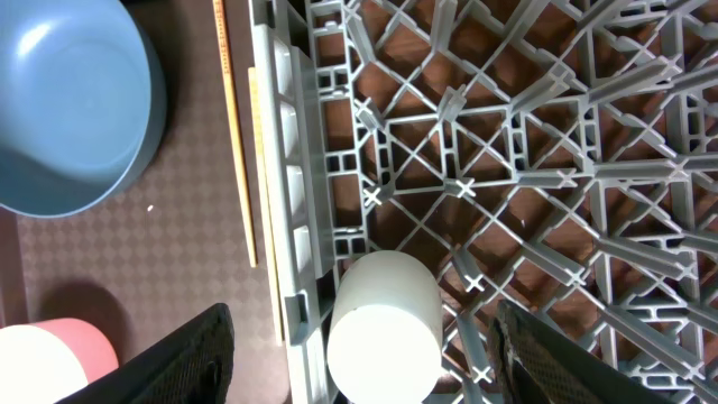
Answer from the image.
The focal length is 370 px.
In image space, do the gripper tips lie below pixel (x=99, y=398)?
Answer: no
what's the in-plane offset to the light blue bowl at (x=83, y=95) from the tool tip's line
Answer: 25.4 cm to the left; 2.0 cm up
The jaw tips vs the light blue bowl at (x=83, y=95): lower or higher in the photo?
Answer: lower
